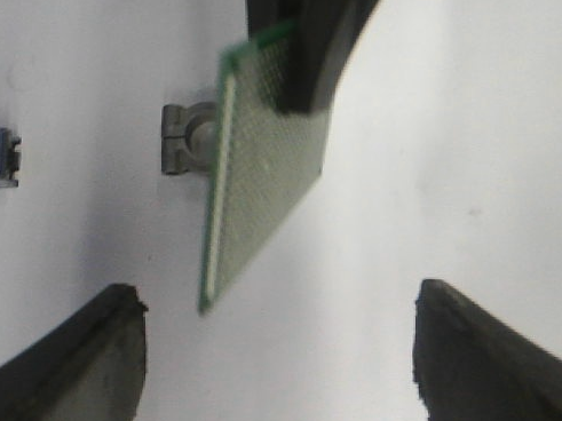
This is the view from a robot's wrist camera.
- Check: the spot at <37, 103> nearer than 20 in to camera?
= yep
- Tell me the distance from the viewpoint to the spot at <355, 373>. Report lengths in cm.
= 27.5
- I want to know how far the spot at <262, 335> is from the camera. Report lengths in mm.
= 283
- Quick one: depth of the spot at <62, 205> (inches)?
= 12.1
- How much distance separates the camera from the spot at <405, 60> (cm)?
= 30.1
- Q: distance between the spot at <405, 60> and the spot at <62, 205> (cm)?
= 20.3
